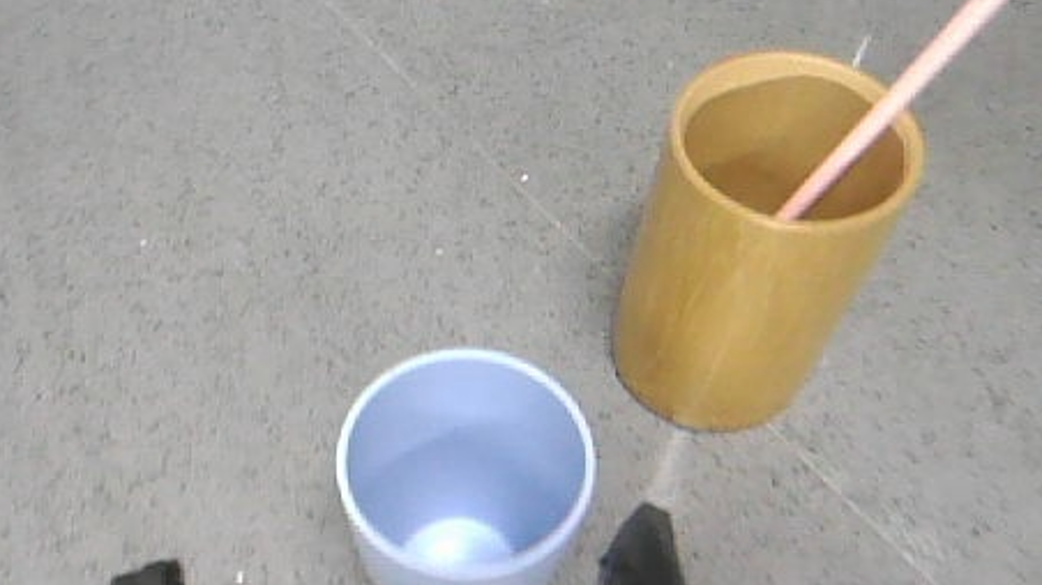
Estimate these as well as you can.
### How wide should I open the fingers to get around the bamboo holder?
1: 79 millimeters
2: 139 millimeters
1

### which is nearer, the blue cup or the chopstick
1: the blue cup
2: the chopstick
2

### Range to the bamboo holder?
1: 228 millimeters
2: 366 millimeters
2

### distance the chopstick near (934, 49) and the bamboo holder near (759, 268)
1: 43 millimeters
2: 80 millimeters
2

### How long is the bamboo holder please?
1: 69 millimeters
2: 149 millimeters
2

